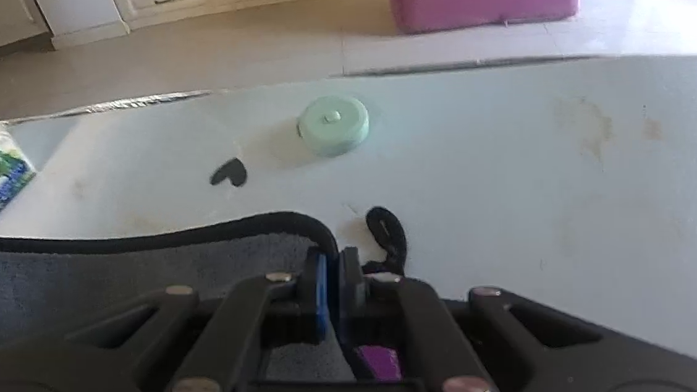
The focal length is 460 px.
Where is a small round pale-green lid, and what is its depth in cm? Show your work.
Pixel: (333, 124)
Edge pixels: (304, 143), (364, 106)
Span in the image = √((364 − 304)² + (143 − 106)²) = 70 px
Real span ≈ 5.0 cm
Depth = focal length × real span / span in the image = 460 × 5.0 / 70 = 32.9 cm
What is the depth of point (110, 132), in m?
0.367
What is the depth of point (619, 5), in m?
1.643
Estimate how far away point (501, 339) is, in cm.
6.9
